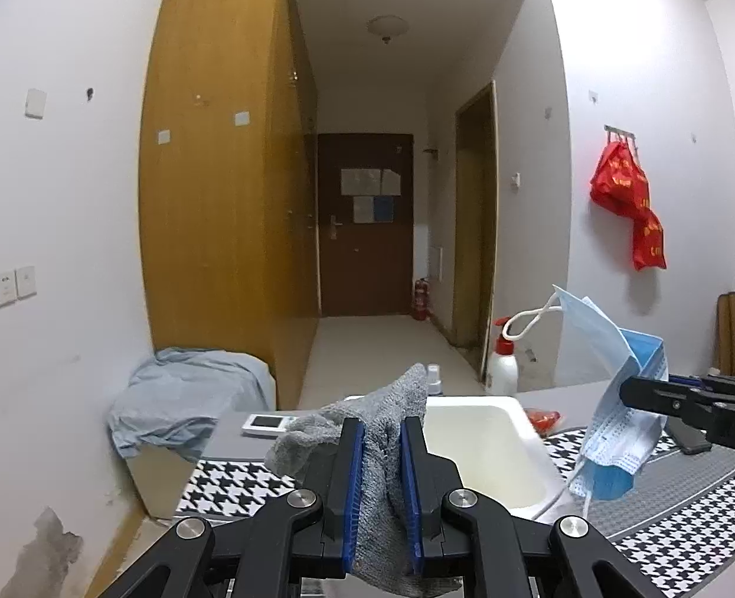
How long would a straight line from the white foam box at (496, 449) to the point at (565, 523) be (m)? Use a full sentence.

The point at (565, 523) lies at a distance from the white foam box at (496, 449) of about 0.28 metres.

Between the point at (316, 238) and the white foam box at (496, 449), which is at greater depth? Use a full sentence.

Between the white foam box at (496, 449) and the point at (316, 238), the one that lies farther from the camera is the point at (316, 238).

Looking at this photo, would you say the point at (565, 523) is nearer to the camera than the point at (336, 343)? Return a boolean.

true

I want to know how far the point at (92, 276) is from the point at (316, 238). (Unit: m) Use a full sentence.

A string stretched from the point at (92, 276) to the point at (316, 238) would measure 2.96 metres.

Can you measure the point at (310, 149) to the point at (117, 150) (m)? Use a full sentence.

As the crow flies, the point at (310, 149) to the point at (117, 150) is 2.21 metres.

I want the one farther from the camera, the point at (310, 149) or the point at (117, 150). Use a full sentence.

Between the point at (310, 149) and the point at (117, 150), the more distant from the lens is the point at (310, 149).

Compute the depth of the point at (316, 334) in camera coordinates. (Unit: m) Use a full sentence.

The point at (316, 334) has a depth from the camera of 3.50 metres.

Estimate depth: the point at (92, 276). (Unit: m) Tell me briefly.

The depth of the point at (92, 276) is 1.02 metres.

